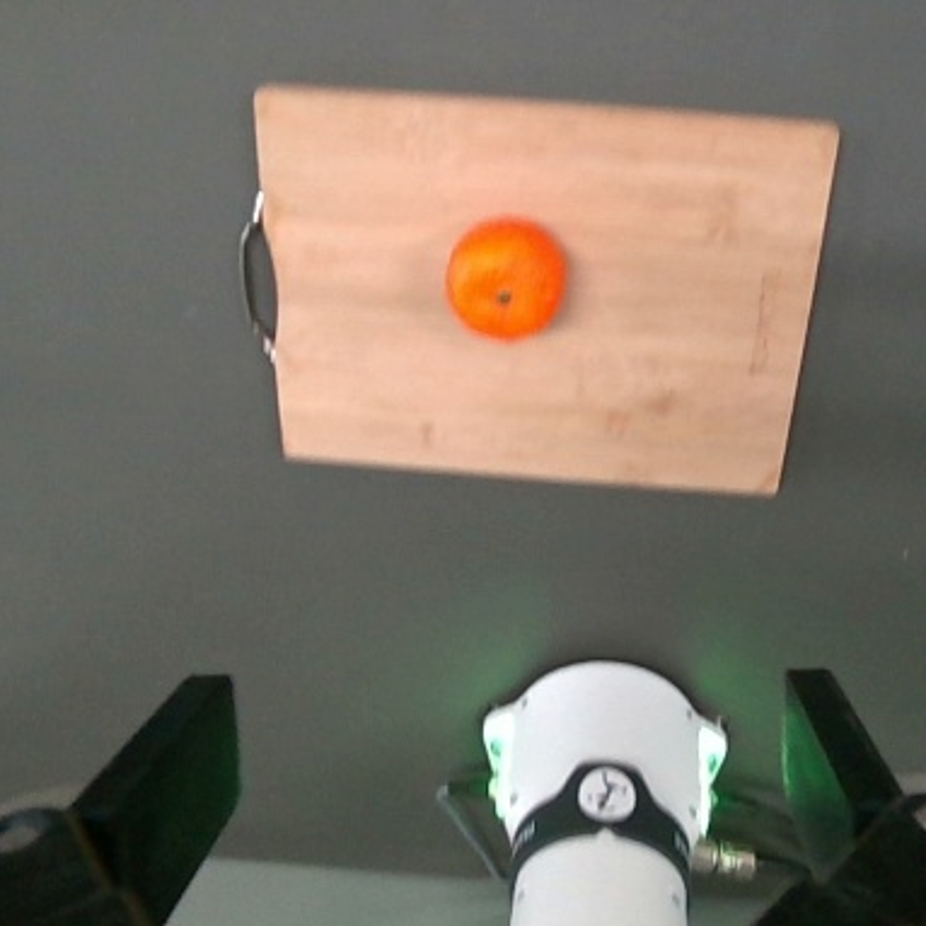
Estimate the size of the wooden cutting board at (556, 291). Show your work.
True size ≈ 32.6 cm
Opposite edges: (274, 271), (809, 309)
Size in pixels = sqrt((809 - 274)^2 + (309 - 271)^2) = 536 px
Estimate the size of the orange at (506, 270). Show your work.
True size ≈ 6.7 cm
Opposite edges: (506, 218), (506, 337)
Size in pixels = 337 - 218 = 119 px
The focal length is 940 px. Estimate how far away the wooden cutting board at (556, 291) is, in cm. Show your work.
Distance = focal length * true size / size in pixels = 940 * 32.6 / 536 = 57.2 cm
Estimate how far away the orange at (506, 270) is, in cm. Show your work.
Distance = focal length * true size / size in pixels = 940 * 6.7 / 119 = 52.9 cm
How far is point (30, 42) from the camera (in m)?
0.532
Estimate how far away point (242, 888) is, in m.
0.811
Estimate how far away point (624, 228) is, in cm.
54.8
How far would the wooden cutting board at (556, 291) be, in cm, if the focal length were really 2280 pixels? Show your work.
Distance = focal length * true size / size in pixels = 2280 * 32.6 / 536 = 138.7 cm
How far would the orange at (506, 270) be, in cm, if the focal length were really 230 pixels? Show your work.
Distance = focal length * true size / size in pixels = 230 * 6.7 / 119 = 12.9 cm
